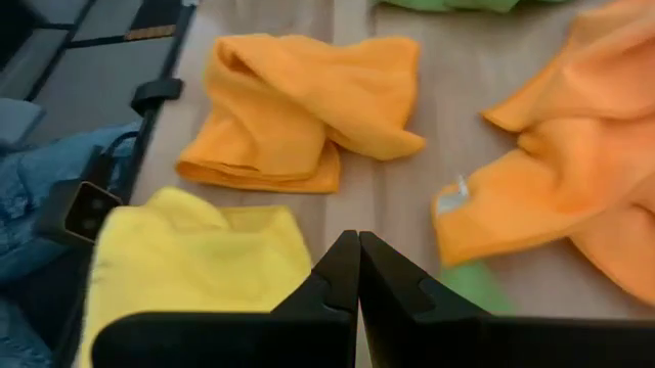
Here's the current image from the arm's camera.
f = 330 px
Centering the claw on the green towel at (467, 279) means moving it 0.079 m to the right and 0.078 m down.
The TCP reaches the yellow towel at (191, 256) after a tool-frame translation of 0.092 m to the left, 0.052 m down and 0.072 m forward.
Along where the gripper points, the separation between its tips and the cloth at (308, 96) is 0.138 m.
Projected onto the approach axis, the distance from the fingertips to the green towel at (467, 279) comes to 0.084 m.
Along the tool axis, the orange microfiber towel at (567, 187) sits beyond the tool tip by 0.086 m.
Seen from the wrist camera, the orange microfiber towel at (567, 187) is offset from the fingertips by 0.130 m to the right.
